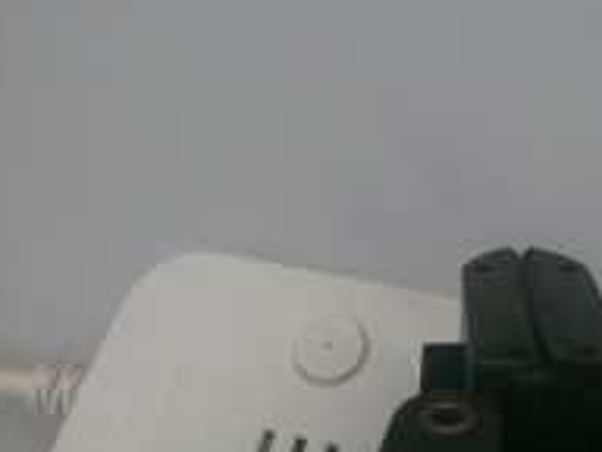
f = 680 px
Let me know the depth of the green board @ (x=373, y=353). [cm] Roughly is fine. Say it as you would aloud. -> Not visible
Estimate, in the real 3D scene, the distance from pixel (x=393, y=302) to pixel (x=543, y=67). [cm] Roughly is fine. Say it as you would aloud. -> Eleven centimetres
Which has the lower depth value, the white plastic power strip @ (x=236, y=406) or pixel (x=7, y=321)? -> The white plastic power strip @ (x=236, y=406)
